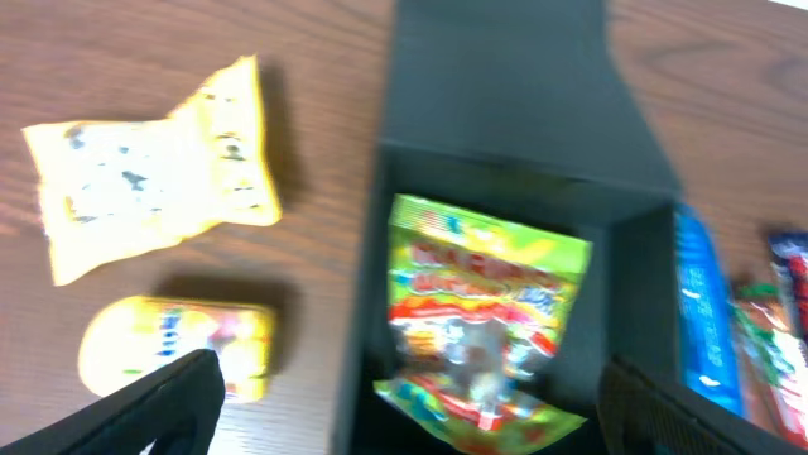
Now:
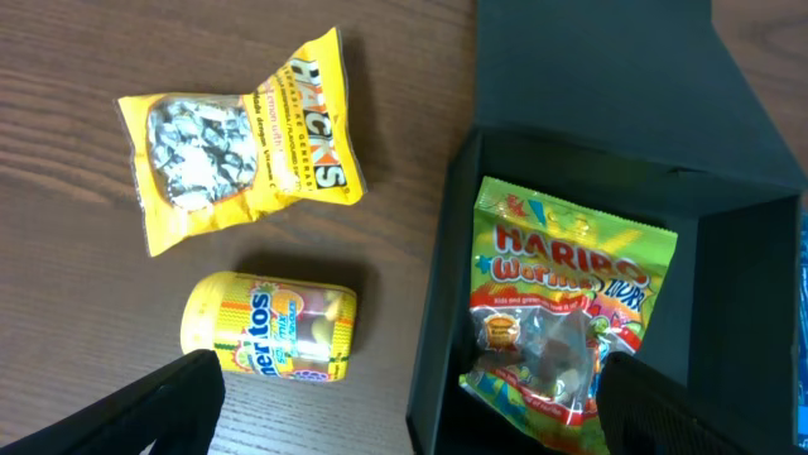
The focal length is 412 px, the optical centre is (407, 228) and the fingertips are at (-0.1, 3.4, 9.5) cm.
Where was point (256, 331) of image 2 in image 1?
[165, 354]
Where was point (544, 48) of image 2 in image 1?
[451, 72]
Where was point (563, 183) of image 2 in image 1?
[475, 198]
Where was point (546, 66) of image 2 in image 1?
[451, 88]
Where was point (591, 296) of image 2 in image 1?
[505, 304]
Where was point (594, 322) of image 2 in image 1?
[507, 329]
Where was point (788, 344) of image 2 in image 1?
[674, 337]
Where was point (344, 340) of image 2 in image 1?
[260, 359]
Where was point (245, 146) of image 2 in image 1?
[161, 172]
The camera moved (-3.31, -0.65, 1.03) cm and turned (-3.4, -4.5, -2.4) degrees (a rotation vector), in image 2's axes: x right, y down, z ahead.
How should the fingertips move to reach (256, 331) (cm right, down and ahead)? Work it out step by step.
Match in image 1: (165, 354)
Lens distortion: small
With the camera's turn undone = (165, 354) rotated by (3.4, 4.5, 2.4) degrees = (206, 314)
Disparity in x = 206 - 256 = -50 px
Pixels from centre = 206 - 407 = -201 px
Depth = (focal length * move right - pixels from centre * move ahead) / disparity = (412 * (-3.31) - (-201) * 1.03) / (-50) = (-1363.72 - (-207.03)) / (-50) = -1156.69 / (-50) = 23.1 cm
Right of the camera = (x - centre x) * depth / focal length = (256 - 407) * 23.1 / 412 = -8.5 cm
Down from the camera = (y - centre y) * depth / focal length = (331 - 228) * 23.1 / 412 = 5.8 cm
Offset = (right, down, depth) - fingertips = (-8.5, 5.8, 23.1) - (-0.1, 3.4, 9.5) = (-8.4, 2.4, 13.6) cm
Is that point where the fingertips would close? no
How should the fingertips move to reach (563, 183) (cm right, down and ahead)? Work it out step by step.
Match in image 1: (475, 198)
Lens distortion: small
With the camera's turn undone = (475, 198) rotated by (3.4, 4.5, 2.4) degrees = (511, 176)
Disparity in x = 511 - 563 = -52 px
Pixels from centre = 511 - 407 = 104 px
Depth = (focal length * move right - pixels from centre * move ahead) / disparity = (412 * (-3.31) - 104 * 1.03) / (-52) = (-1363.72 - 107.12) / (-52) = -1470.84 / (-52) = 28.3 cm
Right of the camera = (x - centre x) * depth / focal length = (563 - 407) * 28.3 / 412 = 10.7 cm
Down from the camera = (y - centre y) * depth / focal length = (183 - 228) * 28.3 / 412 = -3.1 cm
Offset = (right, down, depth) - fingertips = (10.7, -3.1, 28.3) - (-0.1, 3.4, 9.5) = (10.8, -6.5, 18.8) cm
Is that point where the fingertips would close? no
